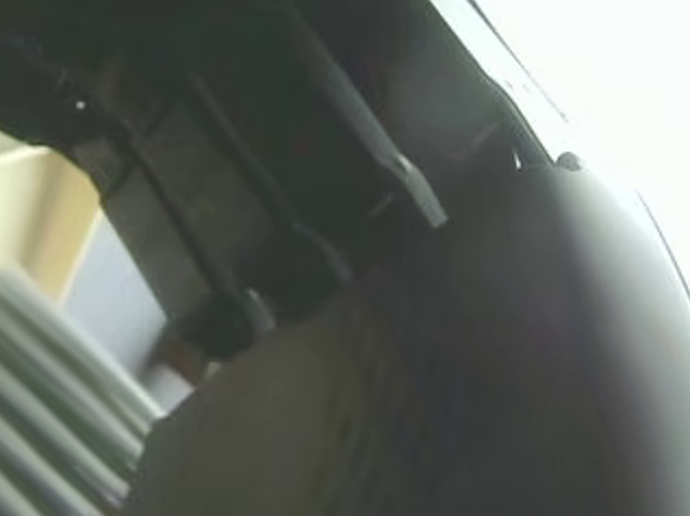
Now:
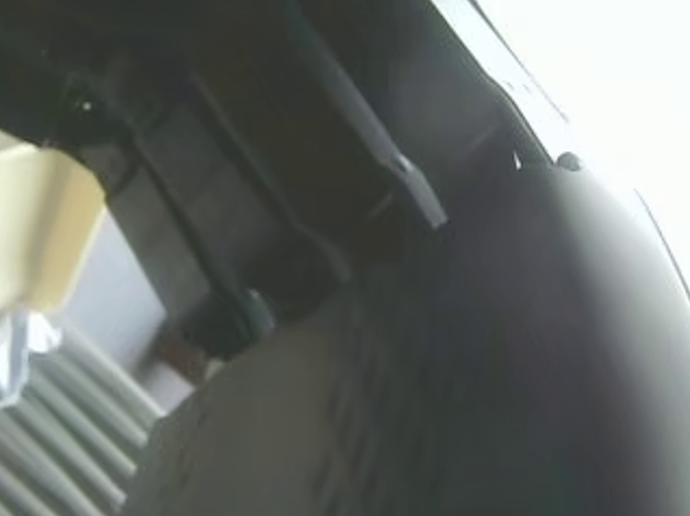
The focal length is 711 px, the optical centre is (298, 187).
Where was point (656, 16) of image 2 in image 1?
[657, 17]
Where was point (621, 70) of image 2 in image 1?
[623, 71]
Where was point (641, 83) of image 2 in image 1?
[642, 84]
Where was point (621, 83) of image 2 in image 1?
[622, 84]
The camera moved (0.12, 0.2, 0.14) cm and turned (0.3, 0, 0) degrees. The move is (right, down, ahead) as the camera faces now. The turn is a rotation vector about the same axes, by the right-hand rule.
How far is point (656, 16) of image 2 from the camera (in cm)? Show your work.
In image 1: (657, 17)
Lens distortion: small
Without the rotation = (657, 17) rotated by (-0.3, 0, 0) degrees = (657, 21)
Parallax in y = 21 - 16 = 5 px, too small to triangulate
Estimated depth ~ 28.6 cm
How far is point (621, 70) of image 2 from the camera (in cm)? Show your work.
In image 1: (623, 71)
Lens distortion: small
Without the rotation = (623, 71) rotated by (-0.3, 0, 0) degrees = (623, 75)
Parallax in y = 75 - 70 = 5 px, too small to triangulate
Estimated depth ~ 31.2 cm
